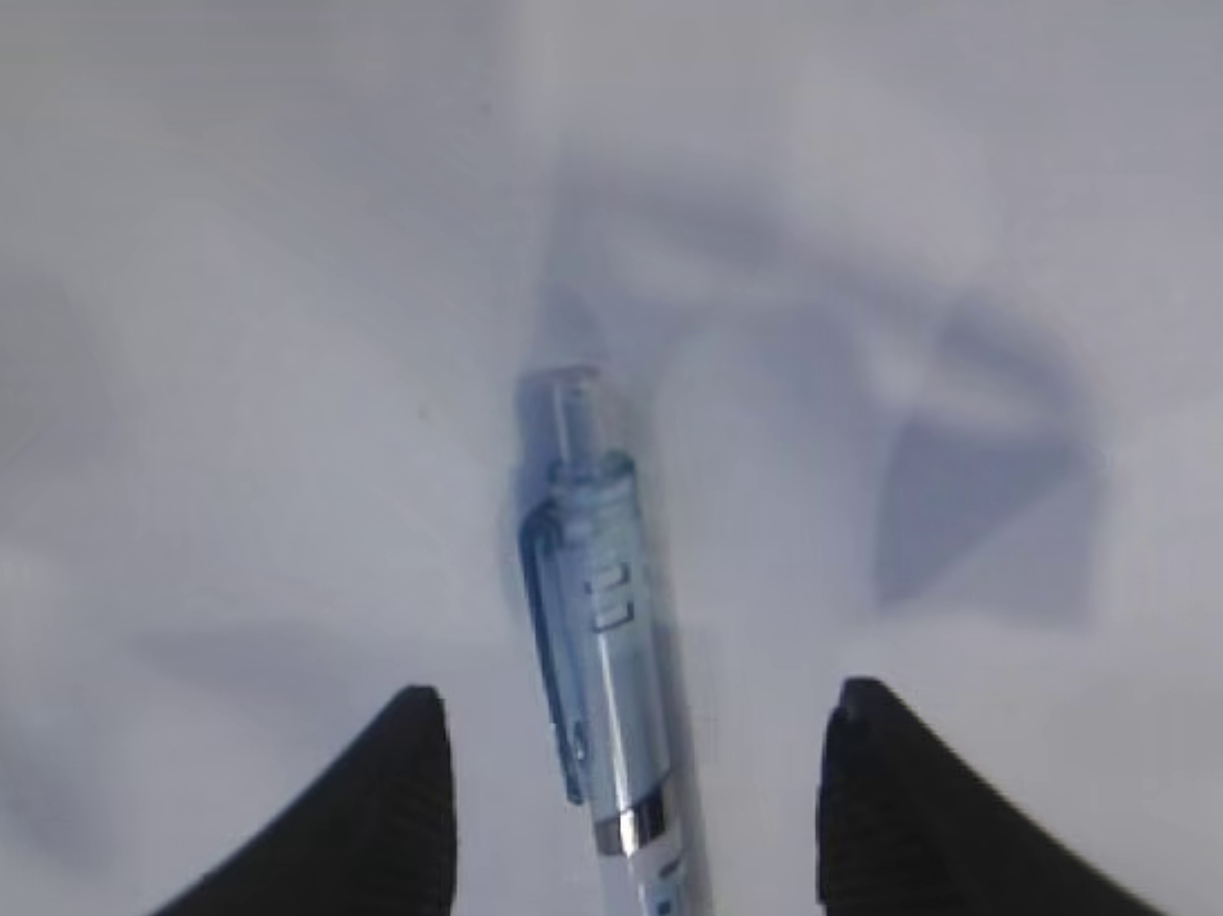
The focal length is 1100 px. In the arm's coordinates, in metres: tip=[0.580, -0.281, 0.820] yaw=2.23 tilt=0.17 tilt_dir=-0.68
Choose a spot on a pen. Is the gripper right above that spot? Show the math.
Pen: at (581, 543)
Going straight down, the gripper lands at: (644, 644)
Error right in the picture: about -0.007 m
Error up in the picture: about 0.013 m
Picture right, in the arm's axes = (cos(yaw), sin(yaw)) = (cos(2.23), sin(2.23)) = (-0.612, 0.790)
Picture up, in the arm's axes = (-sin(yaw), cos(yaw)) = (-0.790, -0.612)
Move = error right * picture right + error up * picture up = -0.007 * (-0.612, 0.790) + 0.013 * (-0.790, -0.612) = (-0.006, -0.013) m
Goal = tip + move = (0.580, -0.281) + (-0.006, -0.013) = (0.574, -0.294) m
Distance to move = sqrt((-0.006)^2 + (-0.013)^2) = 0.014 m
Lined up (within 0.02 m)? 0.014 < 0.02, so yes
